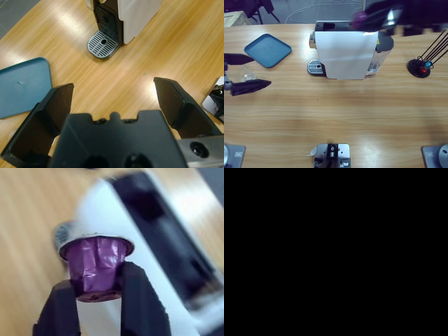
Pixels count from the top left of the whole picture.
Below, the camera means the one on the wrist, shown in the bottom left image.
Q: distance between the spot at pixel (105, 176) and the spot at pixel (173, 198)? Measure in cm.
~15.9 cm
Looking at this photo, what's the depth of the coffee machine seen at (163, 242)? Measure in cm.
~23.7 cm
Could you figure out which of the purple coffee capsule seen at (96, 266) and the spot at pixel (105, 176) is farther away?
the spot at pixel (105, 176)
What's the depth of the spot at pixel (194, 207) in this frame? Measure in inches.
~23.6 in
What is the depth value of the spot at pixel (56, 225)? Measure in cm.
~47.0 cm
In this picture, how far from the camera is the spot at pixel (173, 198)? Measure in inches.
~23.3 in
